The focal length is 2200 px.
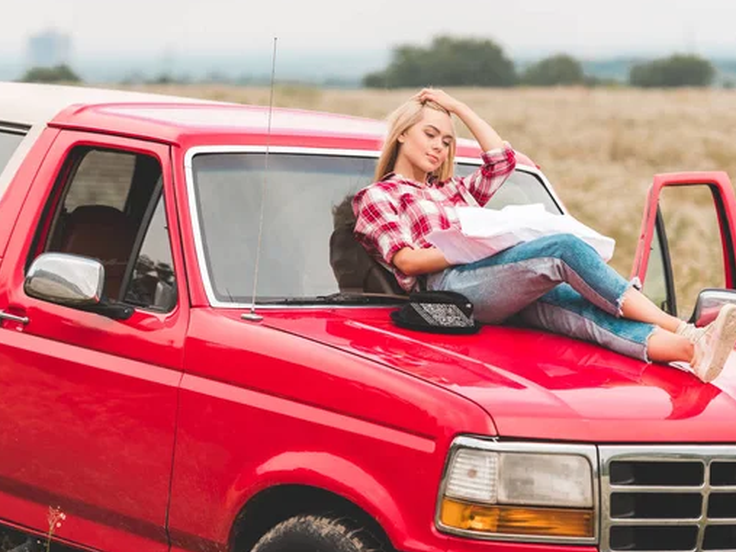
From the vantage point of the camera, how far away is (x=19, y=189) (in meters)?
7.67

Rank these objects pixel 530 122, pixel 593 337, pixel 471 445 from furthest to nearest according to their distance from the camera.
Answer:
pixel 530 122 > pixel 593 337 > pixel 471 445

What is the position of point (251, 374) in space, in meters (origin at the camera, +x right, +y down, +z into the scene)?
(-0.33, 0.28, 6.26)

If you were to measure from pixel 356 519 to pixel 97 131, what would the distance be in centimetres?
218

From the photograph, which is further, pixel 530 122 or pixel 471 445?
pixel 530 122

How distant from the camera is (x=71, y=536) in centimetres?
721

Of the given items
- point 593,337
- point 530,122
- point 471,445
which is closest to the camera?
point 471,445

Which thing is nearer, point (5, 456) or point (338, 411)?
point (338, 411)

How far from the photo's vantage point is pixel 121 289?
7173 mm

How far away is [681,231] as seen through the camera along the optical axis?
2485cm

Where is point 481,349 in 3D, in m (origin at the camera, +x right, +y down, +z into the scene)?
(0.33, 0.21, 6.41)

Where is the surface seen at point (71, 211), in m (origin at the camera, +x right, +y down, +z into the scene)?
(-1.04, -0.23, 7.74)

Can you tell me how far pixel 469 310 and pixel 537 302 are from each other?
1.01 feet

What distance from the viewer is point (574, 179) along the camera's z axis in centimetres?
4386

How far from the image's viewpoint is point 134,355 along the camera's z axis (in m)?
6.74

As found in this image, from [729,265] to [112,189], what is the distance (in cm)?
239

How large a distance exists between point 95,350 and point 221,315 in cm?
57

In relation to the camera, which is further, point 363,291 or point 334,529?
point 363,291

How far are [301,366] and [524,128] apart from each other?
60273 millimetres

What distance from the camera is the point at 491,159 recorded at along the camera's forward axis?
799cm

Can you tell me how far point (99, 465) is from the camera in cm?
689

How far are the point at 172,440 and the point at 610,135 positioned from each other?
56697 millimetres

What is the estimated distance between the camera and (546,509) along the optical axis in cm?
560
